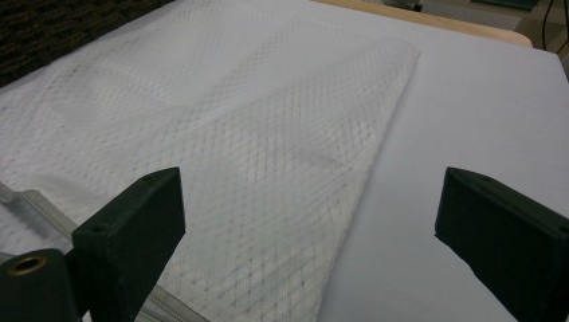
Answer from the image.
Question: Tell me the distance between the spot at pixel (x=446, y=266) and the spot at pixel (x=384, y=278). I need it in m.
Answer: 0.035m

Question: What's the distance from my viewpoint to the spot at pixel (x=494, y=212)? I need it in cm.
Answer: 7.5cm

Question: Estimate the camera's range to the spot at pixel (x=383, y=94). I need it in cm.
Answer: 24.4cm

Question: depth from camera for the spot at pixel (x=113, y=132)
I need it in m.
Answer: 0.205m

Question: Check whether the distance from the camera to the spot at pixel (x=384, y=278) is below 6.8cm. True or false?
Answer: False

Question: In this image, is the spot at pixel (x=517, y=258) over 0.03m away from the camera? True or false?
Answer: True

